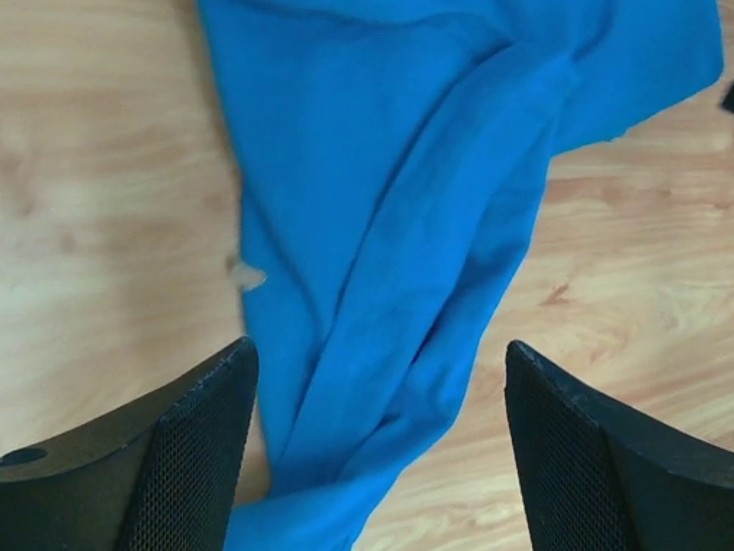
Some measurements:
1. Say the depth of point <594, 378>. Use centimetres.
approx. 35.6 cm
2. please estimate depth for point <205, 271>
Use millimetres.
approx. 250 mm
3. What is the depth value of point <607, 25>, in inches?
approx. 10.7 in
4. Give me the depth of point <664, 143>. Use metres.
approx. 0.359 m
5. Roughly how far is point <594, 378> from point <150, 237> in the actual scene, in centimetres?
approx. 27.7 cm
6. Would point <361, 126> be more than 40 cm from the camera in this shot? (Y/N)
N
